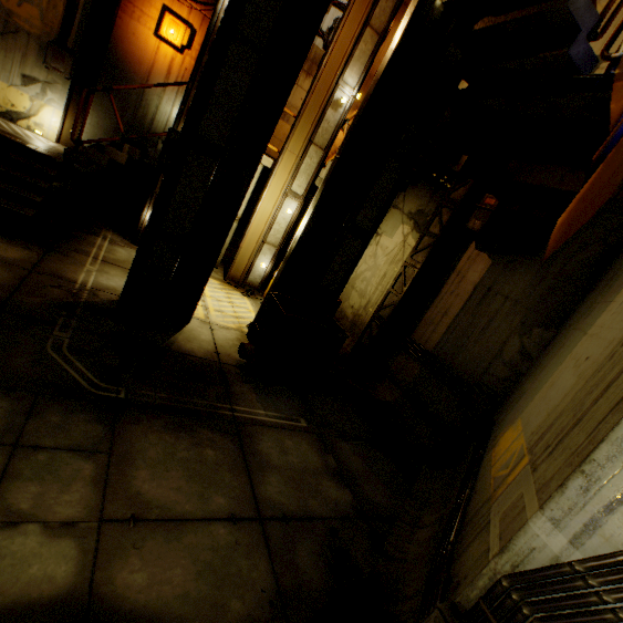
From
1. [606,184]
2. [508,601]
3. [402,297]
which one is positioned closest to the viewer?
[508,601]

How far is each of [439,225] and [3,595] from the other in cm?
819

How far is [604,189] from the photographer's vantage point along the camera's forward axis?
379 centimetres

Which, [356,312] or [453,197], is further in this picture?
[356,312]

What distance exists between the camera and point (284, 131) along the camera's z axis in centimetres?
1193

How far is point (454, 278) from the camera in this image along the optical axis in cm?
770

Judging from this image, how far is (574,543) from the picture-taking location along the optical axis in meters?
2.02

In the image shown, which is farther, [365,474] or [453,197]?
[453,197]

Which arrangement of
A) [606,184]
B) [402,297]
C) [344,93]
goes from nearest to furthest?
[606,184], [402,297], [344,93]

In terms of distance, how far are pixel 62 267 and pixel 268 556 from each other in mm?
6025

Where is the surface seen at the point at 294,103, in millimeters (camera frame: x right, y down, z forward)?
(-506, -6654, 11683)

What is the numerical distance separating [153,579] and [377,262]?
874cm

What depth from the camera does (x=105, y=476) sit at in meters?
3.29

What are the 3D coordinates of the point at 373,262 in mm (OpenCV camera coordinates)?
(1812, -1391, 10267)

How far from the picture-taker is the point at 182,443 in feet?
13.4

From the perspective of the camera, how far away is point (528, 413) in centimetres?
396

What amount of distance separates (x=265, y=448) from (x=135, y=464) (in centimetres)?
165

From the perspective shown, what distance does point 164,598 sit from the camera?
262 cm

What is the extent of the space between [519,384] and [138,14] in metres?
12.4

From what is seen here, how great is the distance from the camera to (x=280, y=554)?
3.39 meters

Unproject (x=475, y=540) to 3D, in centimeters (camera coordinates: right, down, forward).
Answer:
(139, 194, 288)

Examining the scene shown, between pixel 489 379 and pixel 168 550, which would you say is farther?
pixel 489 379

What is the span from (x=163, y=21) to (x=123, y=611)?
40.3 ft
